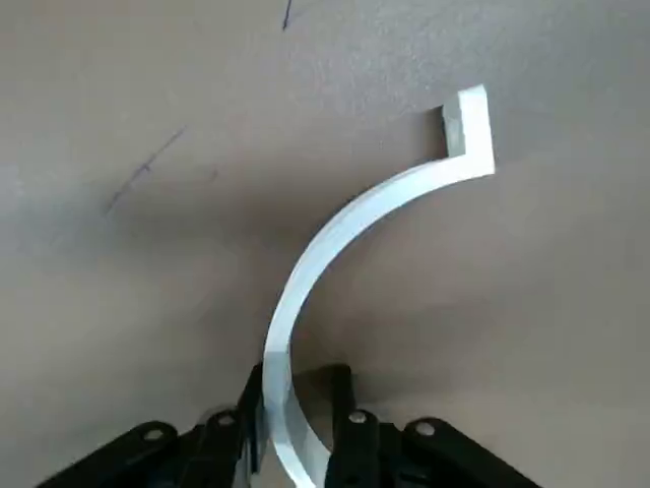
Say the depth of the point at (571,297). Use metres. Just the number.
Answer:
0.145
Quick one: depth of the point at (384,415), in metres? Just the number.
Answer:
0.157
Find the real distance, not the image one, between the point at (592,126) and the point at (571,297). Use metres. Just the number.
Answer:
0.061
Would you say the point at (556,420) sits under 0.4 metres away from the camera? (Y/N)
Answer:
Y.
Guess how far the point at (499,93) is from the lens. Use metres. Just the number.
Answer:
0.128
